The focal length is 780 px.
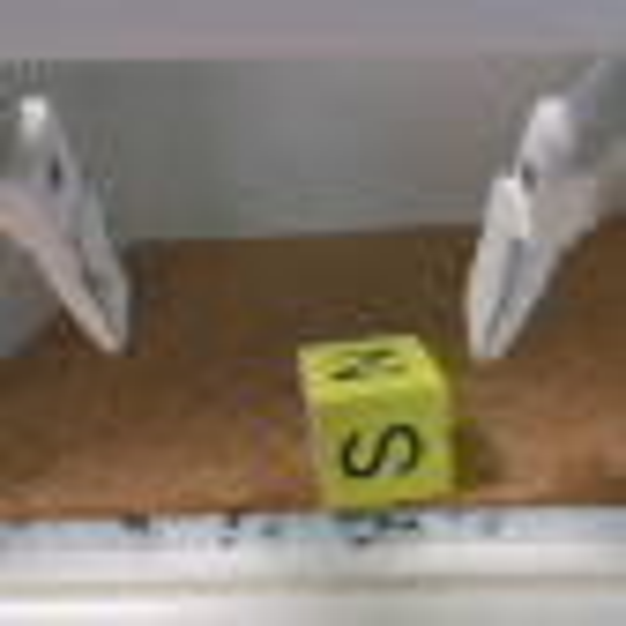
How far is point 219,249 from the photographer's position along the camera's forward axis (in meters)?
0.468

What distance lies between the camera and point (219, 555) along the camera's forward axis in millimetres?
216

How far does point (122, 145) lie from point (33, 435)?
0.270 metres

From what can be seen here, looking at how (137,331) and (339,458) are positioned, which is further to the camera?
(137,331)

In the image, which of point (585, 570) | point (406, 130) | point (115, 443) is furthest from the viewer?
point (406, 130)

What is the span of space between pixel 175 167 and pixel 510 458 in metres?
0.331

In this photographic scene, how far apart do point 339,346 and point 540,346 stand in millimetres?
105

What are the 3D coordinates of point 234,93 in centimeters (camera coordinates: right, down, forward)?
(-5.2, -13.4, 47.5)

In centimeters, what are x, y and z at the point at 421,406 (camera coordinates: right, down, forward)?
(2.5, 2.3, 19.9)

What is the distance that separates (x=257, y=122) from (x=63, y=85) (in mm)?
115

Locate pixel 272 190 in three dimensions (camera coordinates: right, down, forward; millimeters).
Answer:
(-31, -78, 491)

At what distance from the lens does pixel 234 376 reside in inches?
11.63

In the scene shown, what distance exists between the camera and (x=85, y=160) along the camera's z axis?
0.438 metres

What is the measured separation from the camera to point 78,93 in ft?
1.429

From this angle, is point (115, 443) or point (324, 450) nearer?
point (324, 450)

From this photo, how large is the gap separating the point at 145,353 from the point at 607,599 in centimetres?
20.3

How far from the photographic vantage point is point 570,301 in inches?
13.31

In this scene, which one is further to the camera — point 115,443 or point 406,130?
point 406,130

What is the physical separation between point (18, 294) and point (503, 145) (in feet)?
0.948

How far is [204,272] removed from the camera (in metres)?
0.428

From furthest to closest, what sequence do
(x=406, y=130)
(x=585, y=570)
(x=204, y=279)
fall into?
1. (x=406, y=130)
2. (x=204, y=279)
3. (x=585, y=570)

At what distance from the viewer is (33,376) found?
0.311 meters

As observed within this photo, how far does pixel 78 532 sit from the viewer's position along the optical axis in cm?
22.2
